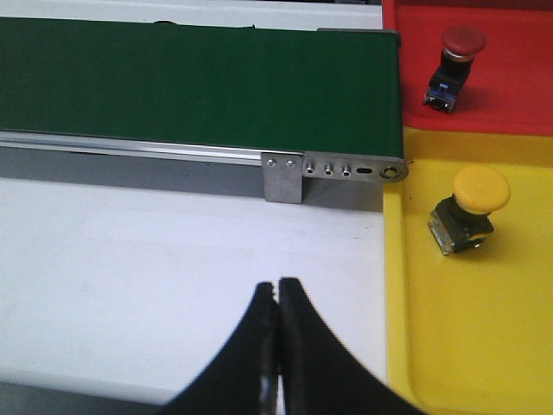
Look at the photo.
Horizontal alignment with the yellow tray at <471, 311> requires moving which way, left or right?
Right.

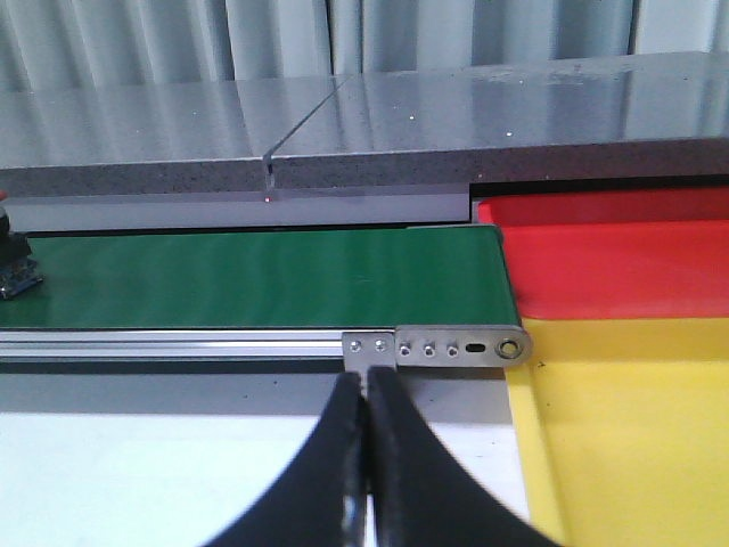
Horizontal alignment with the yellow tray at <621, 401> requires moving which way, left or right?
Right.

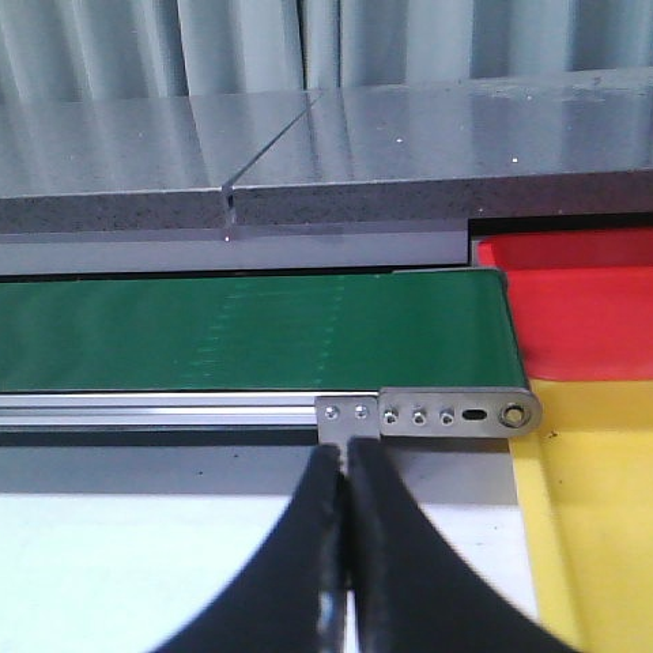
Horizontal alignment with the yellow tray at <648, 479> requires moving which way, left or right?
Right.

